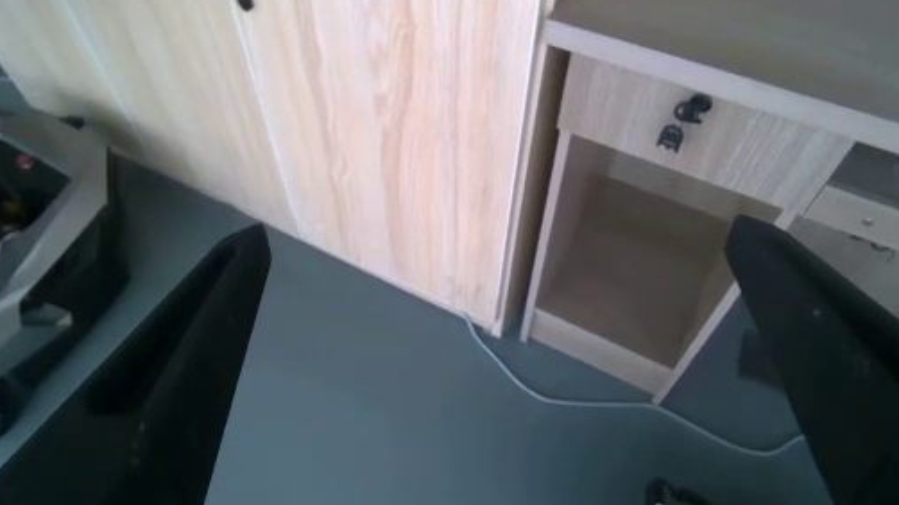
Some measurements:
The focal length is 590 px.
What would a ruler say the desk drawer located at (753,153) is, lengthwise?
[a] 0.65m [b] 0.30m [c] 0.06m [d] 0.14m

b

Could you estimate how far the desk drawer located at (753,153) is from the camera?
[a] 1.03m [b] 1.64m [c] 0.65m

c

